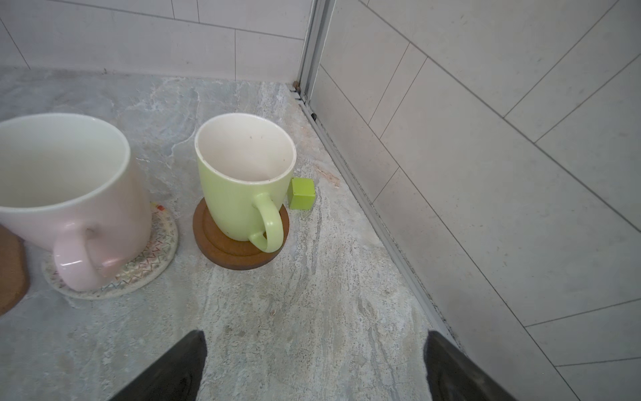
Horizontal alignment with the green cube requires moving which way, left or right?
left
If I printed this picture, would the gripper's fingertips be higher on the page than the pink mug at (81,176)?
no
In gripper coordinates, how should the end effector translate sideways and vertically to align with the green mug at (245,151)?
left 0.068 m, up 0.038 m
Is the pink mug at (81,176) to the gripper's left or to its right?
left
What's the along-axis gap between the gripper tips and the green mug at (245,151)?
0.167 m
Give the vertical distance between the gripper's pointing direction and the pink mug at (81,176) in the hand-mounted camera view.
up 0.032 m
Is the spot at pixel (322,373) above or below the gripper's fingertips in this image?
below
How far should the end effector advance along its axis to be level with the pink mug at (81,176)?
0.111 m
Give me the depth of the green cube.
0.290 m
